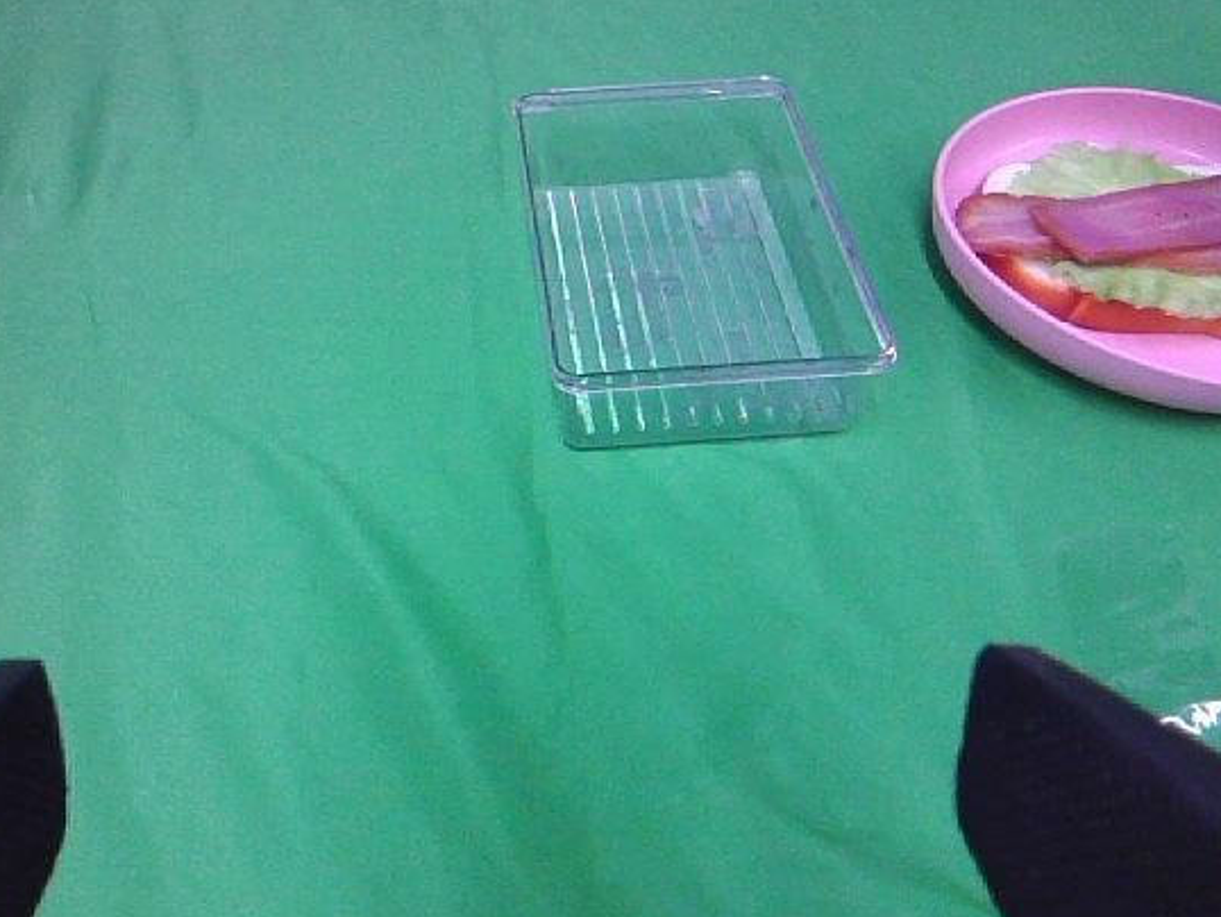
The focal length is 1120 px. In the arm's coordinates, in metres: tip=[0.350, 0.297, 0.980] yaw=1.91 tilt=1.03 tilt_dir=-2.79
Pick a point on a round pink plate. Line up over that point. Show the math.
Round pink plate: at (1174, 371)
Spot straight below the gripper: below the image
Offset right in the image ≈ 0.265 m
Offset up in the image ≈ 0.249 m
Image right, in the arm's axes = (cos(yaw), sin(yaw)) = (cos(1.91), sin(1.91)) = (-0.333, 0.943)
Image up, in the arm's axes = (-sin(yaw), cos(yaw)) = (-0.943, -0.333)
Move = offset right × image right + offset up × image up = 0.265 × (-0.333, 0.943) + 0.249 × (-0.943, -0.333) = (-0.323, 0.167) m
Goal = tip + move = (0.350, 0.297) + (-0.323, 0.167) = (0.027, 0.464) m
Distance to move = √((-0.323)² + 0.167²) = 0.364 m
Already lined up (within 0.02 m)? 0.364 ≥ 0.02, so no
